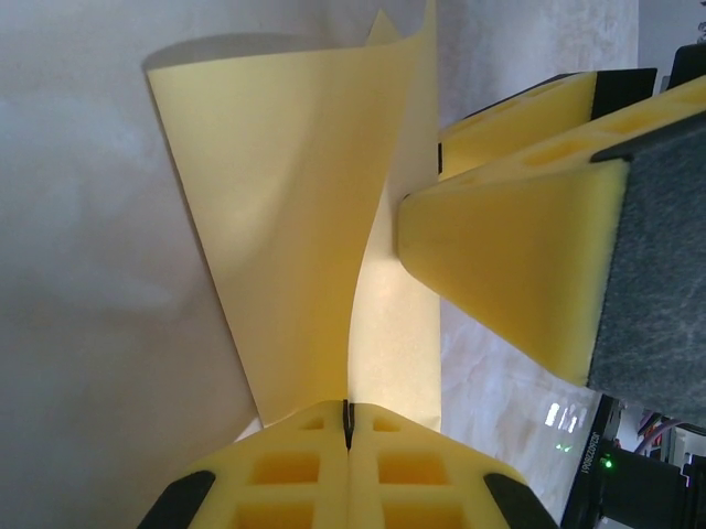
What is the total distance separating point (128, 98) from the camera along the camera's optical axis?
71mm

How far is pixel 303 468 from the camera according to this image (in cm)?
7.2

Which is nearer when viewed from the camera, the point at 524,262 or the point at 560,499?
the point at 524,262

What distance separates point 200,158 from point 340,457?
59 millimetres

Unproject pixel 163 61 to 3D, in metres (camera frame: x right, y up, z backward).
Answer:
(-0.032, 0.036, -0.075)

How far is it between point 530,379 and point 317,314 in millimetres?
186

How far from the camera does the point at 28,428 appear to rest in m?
0.065

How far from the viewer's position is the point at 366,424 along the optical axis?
3.16 inches

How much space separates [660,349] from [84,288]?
0.293 feet

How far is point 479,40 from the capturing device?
16.0cm

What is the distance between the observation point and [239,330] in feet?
0.301

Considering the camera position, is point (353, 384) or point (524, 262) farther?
point (353, 384)

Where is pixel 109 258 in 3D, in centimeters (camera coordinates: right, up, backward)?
(-3.9, 0.2, -7.1)

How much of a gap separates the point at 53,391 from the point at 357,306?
64mm

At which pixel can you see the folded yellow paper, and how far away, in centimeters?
[277, 211], 9.6 centimeters

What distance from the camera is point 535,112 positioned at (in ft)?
0.390

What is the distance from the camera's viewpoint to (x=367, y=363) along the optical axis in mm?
114

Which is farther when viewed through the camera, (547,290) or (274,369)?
(274,369)
